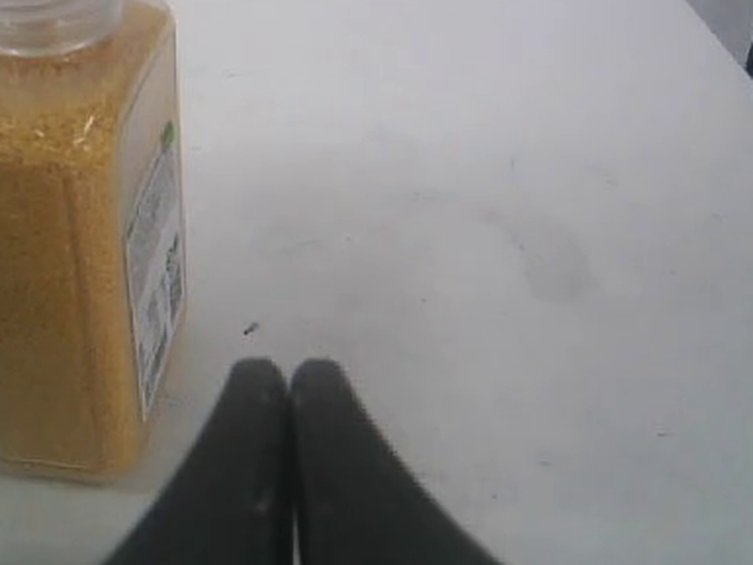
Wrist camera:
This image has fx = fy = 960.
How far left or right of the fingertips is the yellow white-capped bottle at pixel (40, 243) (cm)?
5.9 centimeters left
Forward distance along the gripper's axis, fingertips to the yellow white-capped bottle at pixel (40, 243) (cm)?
12.4 centimeters
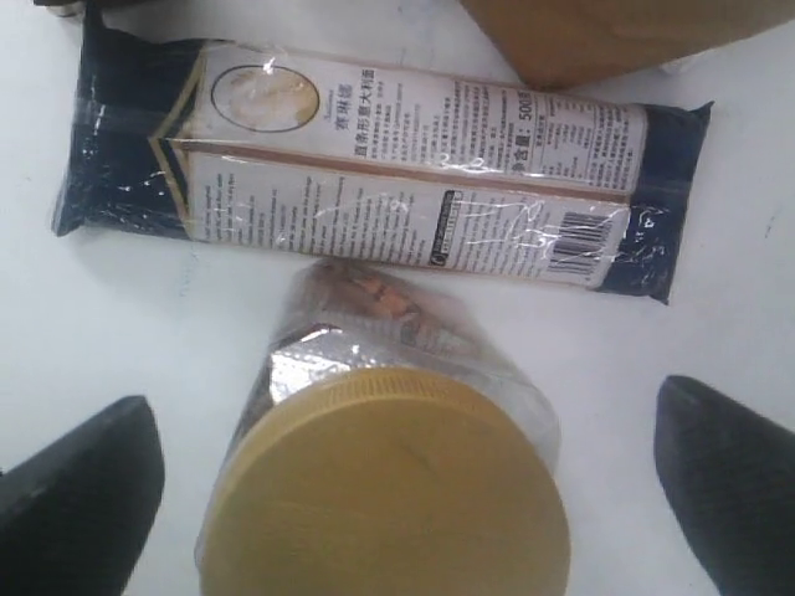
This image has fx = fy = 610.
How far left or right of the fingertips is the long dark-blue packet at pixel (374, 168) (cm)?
1.0 centimeters left
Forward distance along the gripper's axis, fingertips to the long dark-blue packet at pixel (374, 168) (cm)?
16.6 centimeters
